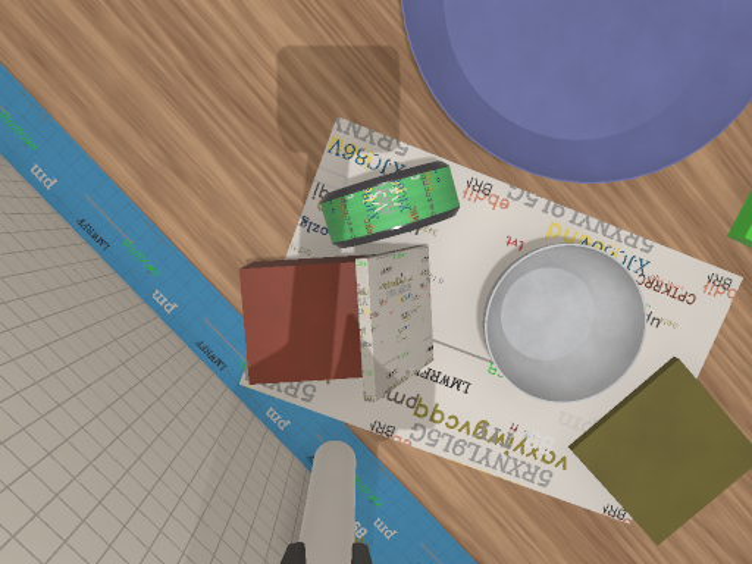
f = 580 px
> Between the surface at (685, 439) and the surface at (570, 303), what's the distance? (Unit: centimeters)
13.7cm
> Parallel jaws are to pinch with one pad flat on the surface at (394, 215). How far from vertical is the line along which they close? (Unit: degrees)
2 degrees
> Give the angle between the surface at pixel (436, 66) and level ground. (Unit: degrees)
39 degrees
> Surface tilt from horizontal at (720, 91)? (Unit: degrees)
39 degrees
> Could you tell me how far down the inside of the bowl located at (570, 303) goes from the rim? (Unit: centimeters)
3.8cm
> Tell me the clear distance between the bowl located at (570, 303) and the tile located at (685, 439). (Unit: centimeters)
4.4cm
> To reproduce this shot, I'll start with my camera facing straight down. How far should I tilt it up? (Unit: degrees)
7 degrees
